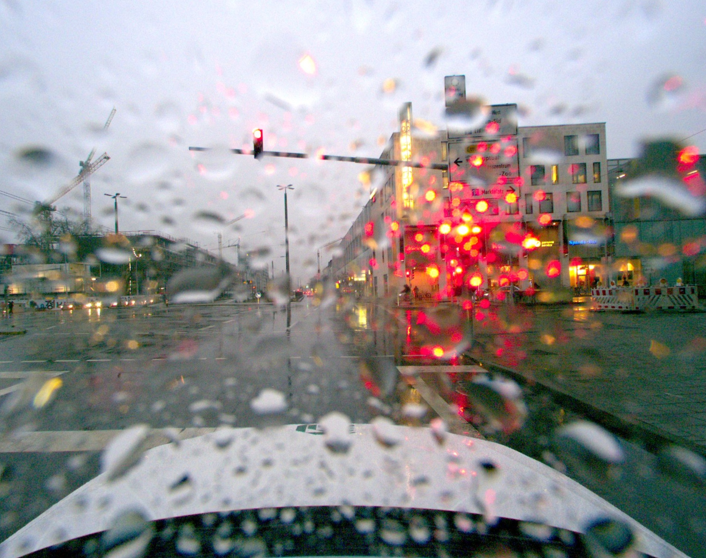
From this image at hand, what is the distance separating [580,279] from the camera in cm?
5051

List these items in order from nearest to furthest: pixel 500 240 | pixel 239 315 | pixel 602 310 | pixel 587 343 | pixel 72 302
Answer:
1. pixel 587 343
2. pixel 602 310
3. pixel 239 315
4. pixel 500 240
5. pixel 72 302

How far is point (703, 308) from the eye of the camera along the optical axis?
15674mm

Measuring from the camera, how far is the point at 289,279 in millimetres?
45329

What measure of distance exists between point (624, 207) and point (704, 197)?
33.7 ft

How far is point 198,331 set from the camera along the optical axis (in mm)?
12448

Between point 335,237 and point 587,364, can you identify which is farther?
point 335,237

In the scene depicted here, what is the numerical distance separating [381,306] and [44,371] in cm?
5180

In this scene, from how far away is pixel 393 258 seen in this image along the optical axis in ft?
161

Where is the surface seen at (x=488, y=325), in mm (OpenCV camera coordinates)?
(4813, 1669, 13366)

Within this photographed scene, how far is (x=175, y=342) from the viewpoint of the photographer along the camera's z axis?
974 centimetres

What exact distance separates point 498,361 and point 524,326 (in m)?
5.88

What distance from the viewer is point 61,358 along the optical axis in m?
7.27

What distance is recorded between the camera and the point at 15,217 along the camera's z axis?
10.2m

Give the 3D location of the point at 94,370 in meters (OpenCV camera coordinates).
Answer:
(-4.95, 1.73, 6.39)

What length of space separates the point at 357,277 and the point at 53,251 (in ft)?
229

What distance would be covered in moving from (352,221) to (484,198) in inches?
1821

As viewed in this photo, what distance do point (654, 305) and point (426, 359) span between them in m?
13.8

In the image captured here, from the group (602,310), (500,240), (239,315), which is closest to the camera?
(602,310)

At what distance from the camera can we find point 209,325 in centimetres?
1444

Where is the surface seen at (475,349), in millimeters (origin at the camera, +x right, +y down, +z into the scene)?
(2852, 1658, 8761)

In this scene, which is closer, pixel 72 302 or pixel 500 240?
pixel 500 240

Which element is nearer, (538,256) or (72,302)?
(538,256)
